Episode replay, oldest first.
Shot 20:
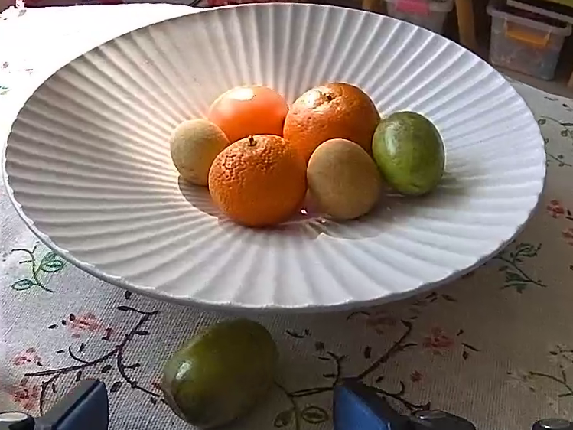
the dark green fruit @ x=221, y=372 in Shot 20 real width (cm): 3.4
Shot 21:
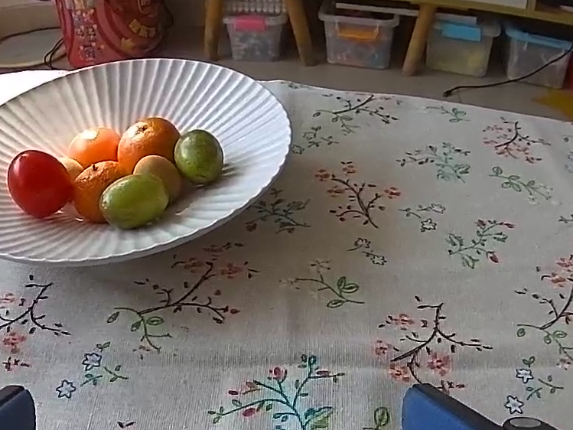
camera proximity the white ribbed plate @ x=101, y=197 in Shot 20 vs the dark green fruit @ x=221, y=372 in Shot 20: dark green fruit
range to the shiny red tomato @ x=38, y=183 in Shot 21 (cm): 29.6
